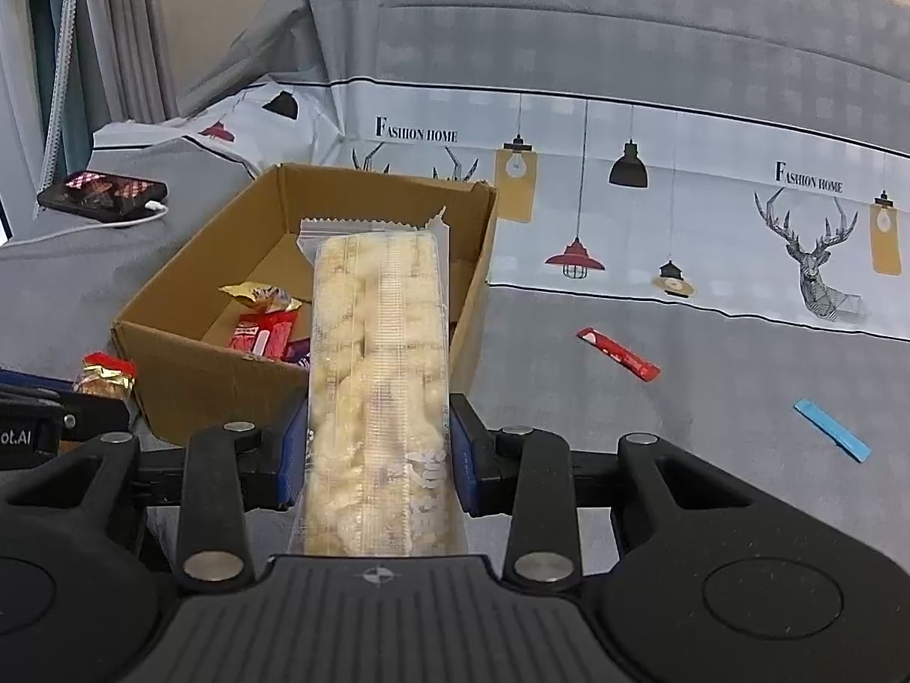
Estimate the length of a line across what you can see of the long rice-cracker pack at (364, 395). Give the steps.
True size ≈ 3.4 cm
Edges: (309, 400), (448, 389)
Size in the image = sqrt((448 - 309)^2 + (400 - 389)^2) = 139 px
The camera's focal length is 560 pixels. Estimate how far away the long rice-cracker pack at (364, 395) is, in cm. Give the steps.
Distance = focal length * true size / size in the image = 560 * 3.4 / 139 = 13.7 cm
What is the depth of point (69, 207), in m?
0.535
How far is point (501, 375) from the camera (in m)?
0.569
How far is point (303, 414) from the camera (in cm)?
12.4
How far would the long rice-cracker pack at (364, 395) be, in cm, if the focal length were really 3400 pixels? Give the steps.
Distance = focal length * true size / size in the image = 3400 * 3.4 / 139 = 83.2 cm
